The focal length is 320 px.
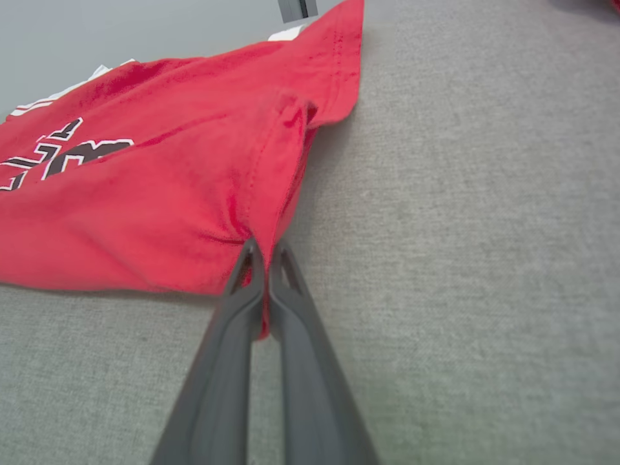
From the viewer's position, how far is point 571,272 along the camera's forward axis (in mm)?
112

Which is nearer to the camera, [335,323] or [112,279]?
[335,323]

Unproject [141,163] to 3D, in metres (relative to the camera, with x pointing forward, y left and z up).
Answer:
(0.159, 0.090, 0.038)

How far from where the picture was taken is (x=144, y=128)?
0.21 metres

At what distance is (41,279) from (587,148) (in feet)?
0.86

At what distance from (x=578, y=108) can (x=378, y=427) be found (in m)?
0.16

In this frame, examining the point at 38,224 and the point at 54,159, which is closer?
the point at 38,224

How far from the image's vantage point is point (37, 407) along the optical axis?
0.398 ft

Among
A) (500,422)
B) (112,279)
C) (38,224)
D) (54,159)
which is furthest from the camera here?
(54,159)

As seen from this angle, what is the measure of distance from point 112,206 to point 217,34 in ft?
1.91

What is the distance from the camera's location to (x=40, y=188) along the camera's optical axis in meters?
0.17

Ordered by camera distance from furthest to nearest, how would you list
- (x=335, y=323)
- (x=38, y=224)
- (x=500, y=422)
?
(x=38, y=224), (x=335, y=323), (x=500, y=422)

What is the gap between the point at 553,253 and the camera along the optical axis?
0.379 ft

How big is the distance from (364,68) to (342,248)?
0.14 m

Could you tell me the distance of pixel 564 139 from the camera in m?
0.14

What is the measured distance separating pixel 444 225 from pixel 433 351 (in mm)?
48

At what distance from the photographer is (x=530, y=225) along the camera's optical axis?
0.403 feet

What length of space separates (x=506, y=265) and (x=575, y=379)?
37 millimetres

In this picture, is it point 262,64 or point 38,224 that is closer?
point 38,224

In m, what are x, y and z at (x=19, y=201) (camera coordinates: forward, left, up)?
(0.176, 0.185, 0.020)

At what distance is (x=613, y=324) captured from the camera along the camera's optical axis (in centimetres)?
10.1

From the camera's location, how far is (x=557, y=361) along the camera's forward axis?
0.325 feet

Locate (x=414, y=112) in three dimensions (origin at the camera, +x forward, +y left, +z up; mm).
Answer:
(169, -53, 62)
